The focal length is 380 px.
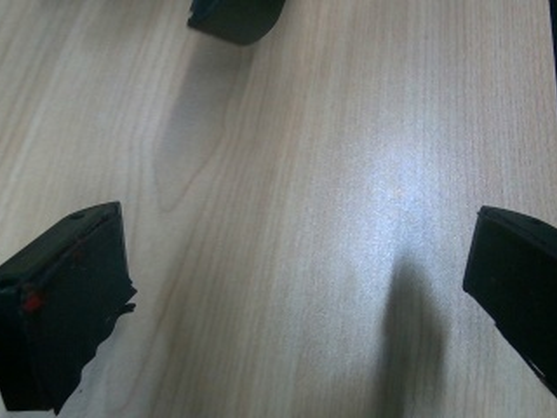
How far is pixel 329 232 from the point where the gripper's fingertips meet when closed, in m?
0.01

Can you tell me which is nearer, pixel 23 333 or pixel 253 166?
pixel 23 333

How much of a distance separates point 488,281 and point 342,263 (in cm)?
4.0

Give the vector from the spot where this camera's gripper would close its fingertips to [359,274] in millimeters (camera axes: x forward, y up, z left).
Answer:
(1, -12, -20)

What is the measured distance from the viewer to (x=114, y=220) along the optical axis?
0.08 m

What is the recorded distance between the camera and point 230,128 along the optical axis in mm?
129

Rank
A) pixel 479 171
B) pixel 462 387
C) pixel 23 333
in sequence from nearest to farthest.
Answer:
pixel 23 333 → pixel 462 387 → pixel 479 171

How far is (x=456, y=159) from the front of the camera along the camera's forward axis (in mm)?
129

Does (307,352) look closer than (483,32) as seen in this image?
Yes

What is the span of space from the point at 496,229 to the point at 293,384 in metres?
0.07

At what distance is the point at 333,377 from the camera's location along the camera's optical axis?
10.5cm

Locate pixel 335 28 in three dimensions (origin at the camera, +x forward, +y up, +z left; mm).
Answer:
(145, 69, -21)

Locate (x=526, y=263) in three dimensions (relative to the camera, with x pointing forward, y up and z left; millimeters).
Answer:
(76, -11, -48)

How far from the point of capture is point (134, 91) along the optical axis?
13.3 cm

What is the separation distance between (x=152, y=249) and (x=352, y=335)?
0.06 meters

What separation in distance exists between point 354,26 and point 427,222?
3.15 inches

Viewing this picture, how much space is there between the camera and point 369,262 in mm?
116

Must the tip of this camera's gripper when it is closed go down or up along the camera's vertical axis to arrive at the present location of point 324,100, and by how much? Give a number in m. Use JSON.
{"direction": "up", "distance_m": 0.046}

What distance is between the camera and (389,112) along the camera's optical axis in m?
0.13

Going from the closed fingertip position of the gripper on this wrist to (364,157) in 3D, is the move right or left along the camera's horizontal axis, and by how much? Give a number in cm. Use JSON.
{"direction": "right", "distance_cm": 2.4}

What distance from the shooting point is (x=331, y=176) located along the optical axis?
125 millimetres

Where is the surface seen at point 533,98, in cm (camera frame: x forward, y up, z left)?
(13.9, 4.0, -9.1)

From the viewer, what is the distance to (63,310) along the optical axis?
65 mm

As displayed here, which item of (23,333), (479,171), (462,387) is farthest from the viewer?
(479,171)

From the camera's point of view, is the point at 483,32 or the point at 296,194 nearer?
the point at 296,194

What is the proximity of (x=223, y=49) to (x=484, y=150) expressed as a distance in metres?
0.10

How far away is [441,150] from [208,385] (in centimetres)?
10.4
